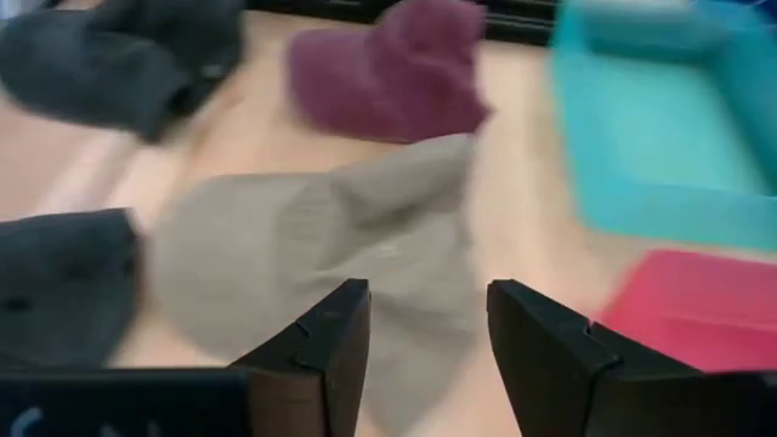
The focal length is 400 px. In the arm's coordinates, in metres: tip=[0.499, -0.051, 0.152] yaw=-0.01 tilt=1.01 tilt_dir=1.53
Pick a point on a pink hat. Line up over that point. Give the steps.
Pink hat: pixel (381, 80)
Where the gripper would land: (397, 410)
Gap right in the picture: about -0.015 m
Gap up in the picture: about 0.235 m
Picture right, in the arm's axes = (cos(yaw), sin(yaw)) = (cos(-0.01), sin(-0.01)) = (1.000, -0.010)
Picture up, in the arm's axes = (-sin(yaw), cos(yaw)) = (0.010, 1.000)
Move = gap right * picture right + gap up * picture up = -0.015 * (1.000, -0.010) + 0.235 * (0.010, 1.000) = (-0.013, 0.235) m
New position = tip + move = (0.499, -0.051) + (-0.013, 0.235) = (0.486, 0.184) m
Distance to move = sqrt((-0.013)^2 + 0.235^2) = 0.235 m
Already lined up (within 0.02 m)? 0.235 >= 0.02, so no
